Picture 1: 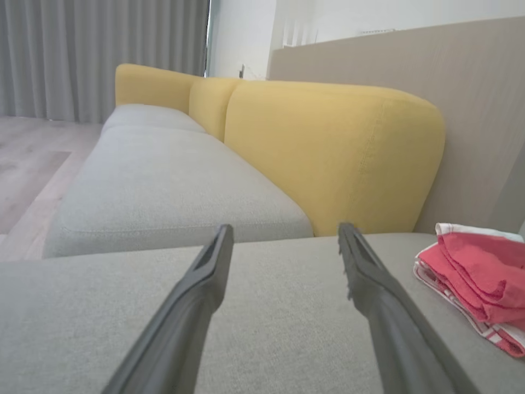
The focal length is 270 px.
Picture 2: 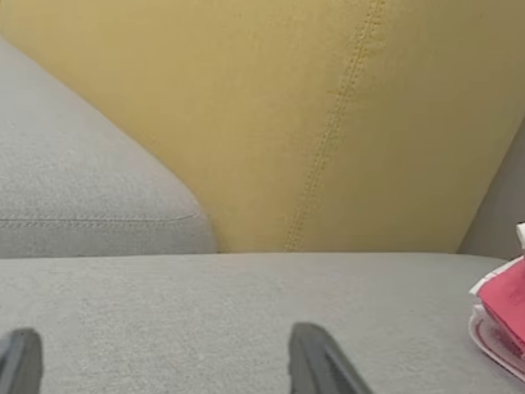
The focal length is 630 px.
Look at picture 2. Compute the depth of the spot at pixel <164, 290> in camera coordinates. I'd say 373 mm.
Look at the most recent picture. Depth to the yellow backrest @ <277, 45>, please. About 674 mm from the camera.
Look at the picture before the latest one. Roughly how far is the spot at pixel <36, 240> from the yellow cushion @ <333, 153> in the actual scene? Looks like 1078 mm.
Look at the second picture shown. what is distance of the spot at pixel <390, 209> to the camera Maybe 719 mm.
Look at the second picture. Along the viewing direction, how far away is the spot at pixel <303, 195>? I'd say 666 mm.
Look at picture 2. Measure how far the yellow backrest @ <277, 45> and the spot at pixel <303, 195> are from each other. I get 154 mm.
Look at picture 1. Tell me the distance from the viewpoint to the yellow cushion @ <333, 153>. The depth is 680 mm.
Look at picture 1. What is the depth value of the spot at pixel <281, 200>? The camera is 728 mm from the spot at pixel <281, 200>.
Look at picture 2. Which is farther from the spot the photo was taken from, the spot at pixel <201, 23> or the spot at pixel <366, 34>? The spot at pixel <201, 23>.
